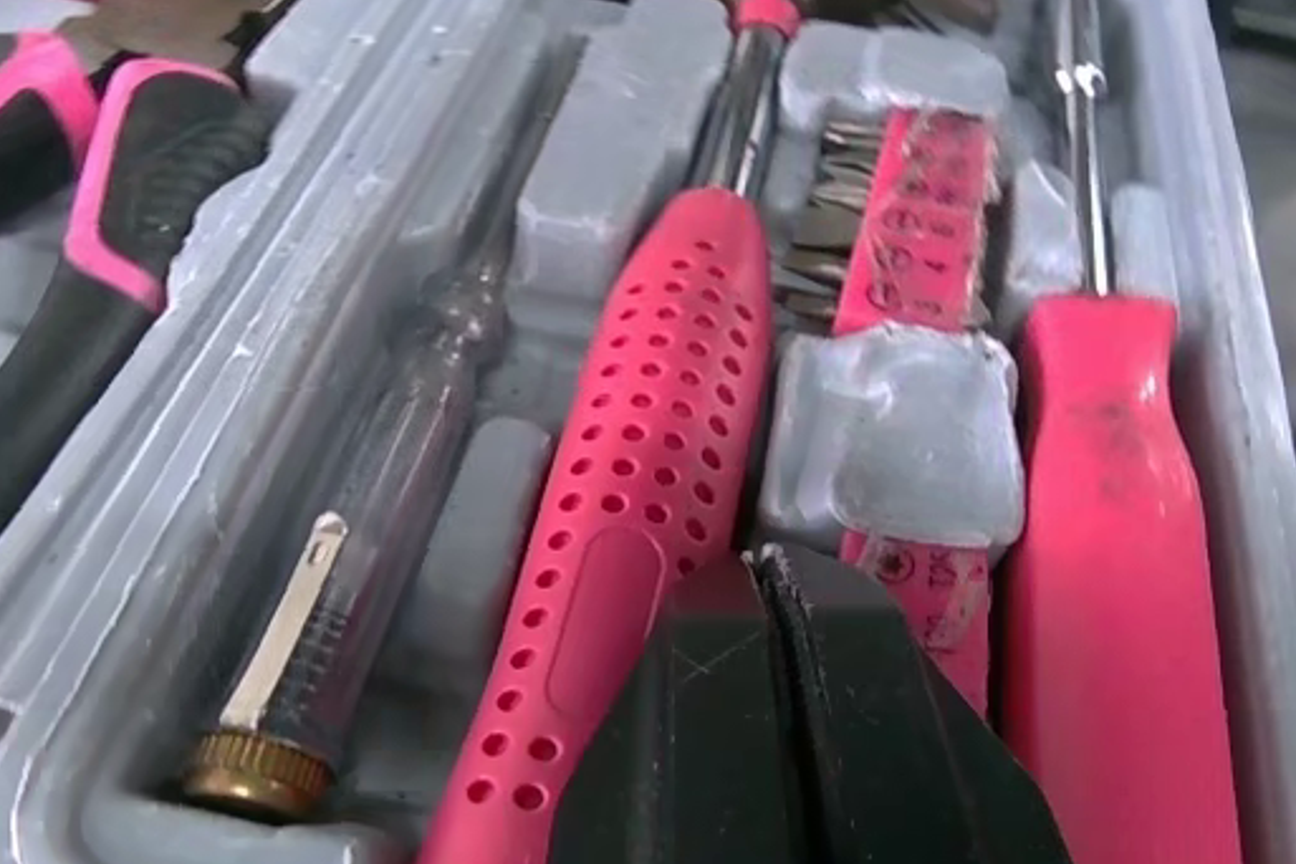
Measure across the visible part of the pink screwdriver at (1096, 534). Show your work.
True size ≈ 2.1 cm
Endpoints: (1016, 543), (1207, 522)
Apparent size = √((1207 - 1016)² + (543 - 522)²) = 192 px
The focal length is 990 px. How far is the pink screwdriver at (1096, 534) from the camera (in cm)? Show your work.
Depth = focal length × true size / apparent size = 990 × 2.1 / 192 = 10.8 cm
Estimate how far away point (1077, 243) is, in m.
0.14
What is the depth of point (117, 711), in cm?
8.6
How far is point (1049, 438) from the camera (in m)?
0.11
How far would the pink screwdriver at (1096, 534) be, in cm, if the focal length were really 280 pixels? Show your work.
Depth = focal length × true size / apparent size = 280 × 2.1 / 192 = 3.1 cm
